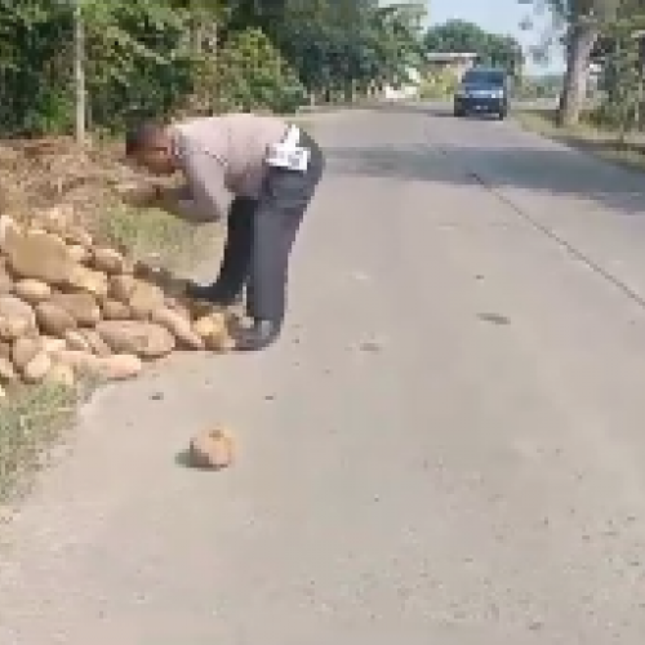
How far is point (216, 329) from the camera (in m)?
6.340
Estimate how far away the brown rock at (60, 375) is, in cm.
544.1
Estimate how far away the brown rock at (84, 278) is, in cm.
608.6
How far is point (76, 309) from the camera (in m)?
5.930
